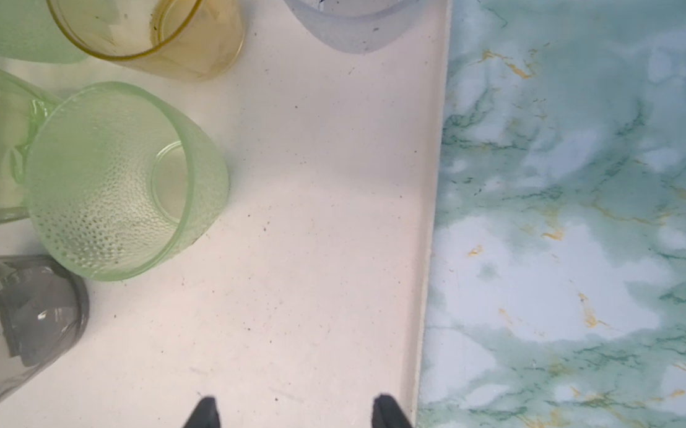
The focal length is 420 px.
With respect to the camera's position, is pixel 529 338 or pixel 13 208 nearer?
pixel 13 208

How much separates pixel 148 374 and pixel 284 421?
0.083m

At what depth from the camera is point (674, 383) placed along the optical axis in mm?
229

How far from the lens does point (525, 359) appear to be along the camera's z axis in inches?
9.09

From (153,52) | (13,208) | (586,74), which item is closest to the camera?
(153,52)

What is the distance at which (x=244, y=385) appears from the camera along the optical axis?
23.6cm

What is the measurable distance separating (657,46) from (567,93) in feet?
0.149

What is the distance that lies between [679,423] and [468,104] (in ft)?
0.576

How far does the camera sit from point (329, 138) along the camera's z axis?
0.226 metres

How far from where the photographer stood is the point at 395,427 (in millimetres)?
86

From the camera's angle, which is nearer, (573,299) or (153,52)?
(153,52)

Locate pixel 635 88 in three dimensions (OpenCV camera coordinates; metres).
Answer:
(0.142, -0.059, 0.222)

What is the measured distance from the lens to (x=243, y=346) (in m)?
0.235

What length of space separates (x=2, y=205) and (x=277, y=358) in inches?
6.01

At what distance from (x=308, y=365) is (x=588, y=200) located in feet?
0.537

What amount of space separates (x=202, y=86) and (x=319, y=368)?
16.2cm

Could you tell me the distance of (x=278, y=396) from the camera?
23.5 centimetres

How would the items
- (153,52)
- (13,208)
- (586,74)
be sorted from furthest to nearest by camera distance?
(586,74) → (13,208) → (153,52)

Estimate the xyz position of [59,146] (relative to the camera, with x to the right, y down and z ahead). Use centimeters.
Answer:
(-12.1, -2.7, 16.2)

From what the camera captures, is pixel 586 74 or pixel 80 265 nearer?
pixel 80 265

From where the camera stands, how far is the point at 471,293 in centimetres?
23.0

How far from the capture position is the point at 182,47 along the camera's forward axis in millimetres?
157

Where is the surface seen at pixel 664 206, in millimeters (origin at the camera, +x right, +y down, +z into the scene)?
(153, -5, 224)
